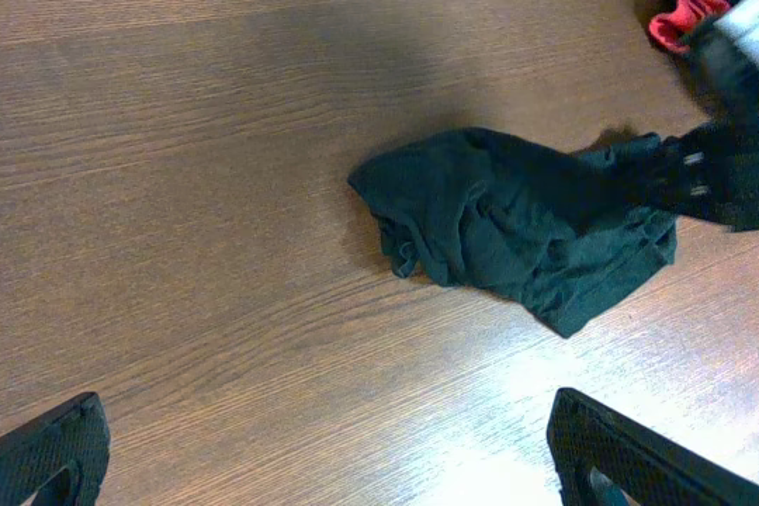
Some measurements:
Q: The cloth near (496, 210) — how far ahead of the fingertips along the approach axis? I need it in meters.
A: Looks like 0.269 meters.
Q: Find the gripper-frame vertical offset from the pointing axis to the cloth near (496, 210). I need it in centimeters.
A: Shift 5.5 centimeters down.
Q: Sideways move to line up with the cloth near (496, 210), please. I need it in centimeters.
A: About 13.0 centimeters right, I think.
